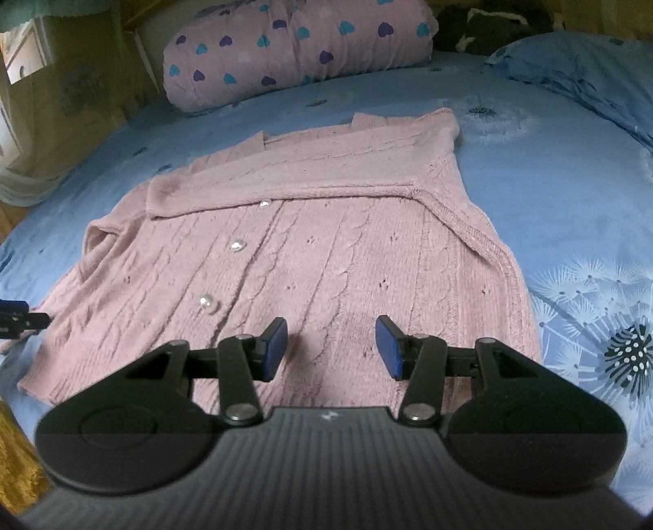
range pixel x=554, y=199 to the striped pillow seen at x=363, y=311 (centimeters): no striped pillow in this image
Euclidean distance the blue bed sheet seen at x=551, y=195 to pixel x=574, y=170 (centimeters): 6.8
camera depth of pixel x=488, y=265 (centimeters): 17.3
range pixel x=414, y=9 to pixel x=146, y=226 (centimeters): 78.2
